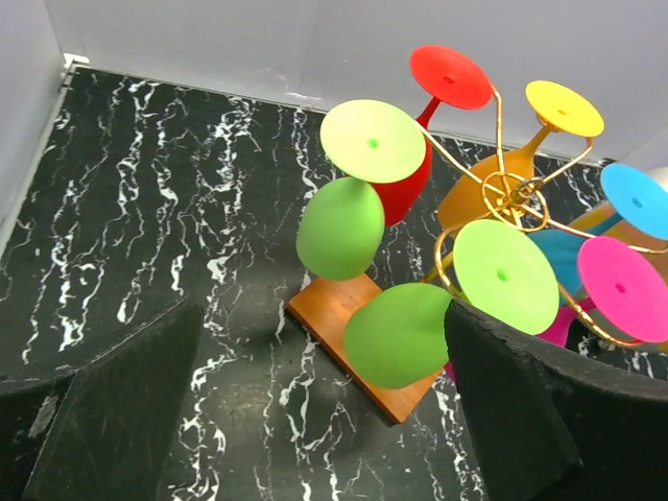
<question>Tell me the distance from the viewpoint to the spot at pixel (18, 276). No need to be exact.</question>
<answer>49 cm.</answer>
<question>Of the spot at pixel (498, 471) and the spot at pixel (588, 427), is the latter farther from the camera?</question>
<answer>no</answer>
<question>Tell me the depth offset from the spot at pixel (372, 380) to the spot at pixel (23, 170). No need to be exact.</question>
<answer>It's 21 cm farther away.</answer>
<question>Determine the distance from the spot at pixel (372, 380) to the spot at pixel (285, 110). No need to be exact.</question>
<answer>Roughly 56 cm.</answer>
